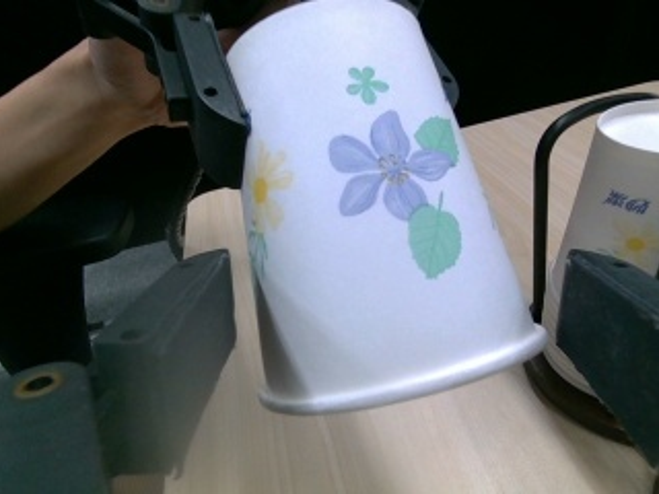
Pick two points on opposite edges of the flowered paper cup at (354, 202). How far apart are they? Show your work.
Physical span ≈ 5.7 cm
Edge pixels: (244, 213), (482, 190)
Span in the image = √((482 - 244)² + (213 - 190)²) = 239 px
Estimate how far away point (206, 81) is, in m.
0.103
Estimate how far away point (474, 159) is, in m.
0.455
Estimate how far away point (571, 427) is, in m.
0.215
